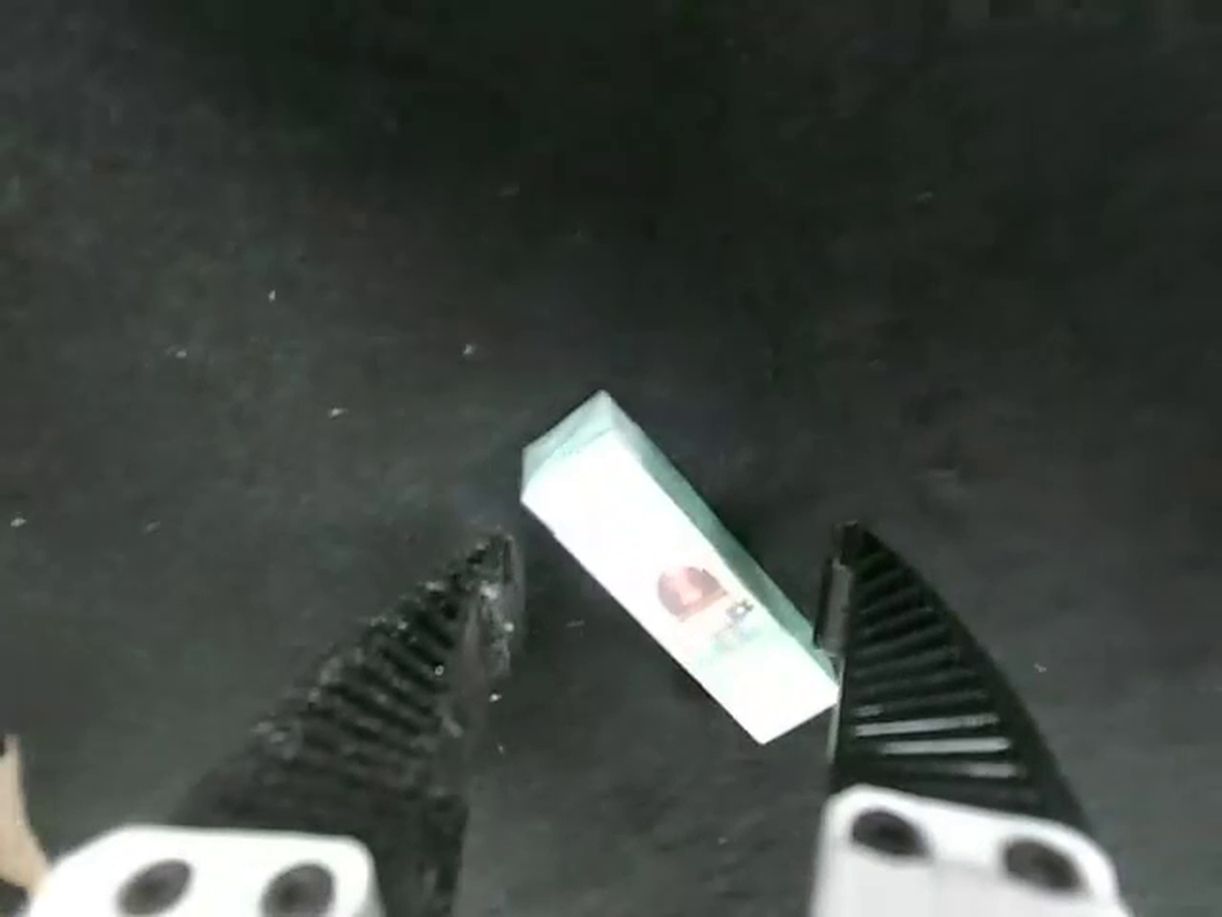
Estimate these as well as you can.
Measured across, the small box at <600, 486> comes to 19 mm.
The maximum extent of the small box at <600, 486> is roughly 65 mm.
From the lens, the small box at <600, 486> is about 125 mm away.
